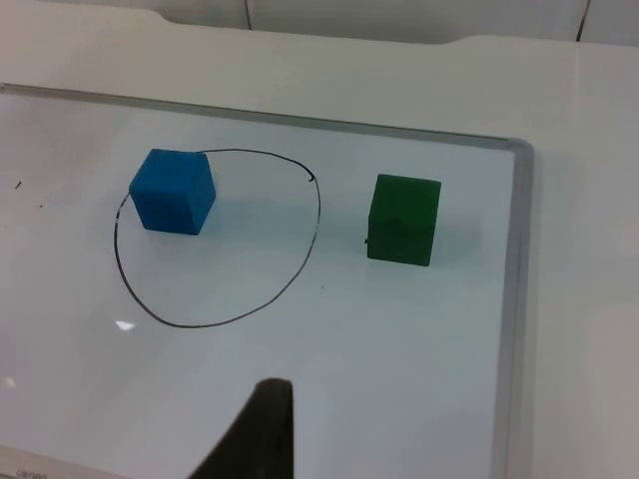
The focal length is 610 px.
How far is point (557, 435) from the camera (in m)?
0.384
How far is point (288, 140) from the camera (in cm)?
59.1
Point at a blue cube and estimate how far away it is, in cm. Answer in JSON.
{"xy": [172, 190], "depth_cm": 47.4}
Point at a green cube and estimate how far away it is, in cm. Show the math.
Position in the image: (402, 217)
Opposite edges: (396, 262), (408, 178)
Size in pixels = √((408 − 396)² + (262 − 178)²) = 85 px
Actual size ≈ 6.6 cm
Distance from the camera = focal length × actual size / size in pixels = 610 × 6.6 / 85 = 47.4 cm
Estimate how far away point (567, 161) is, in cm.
55.0
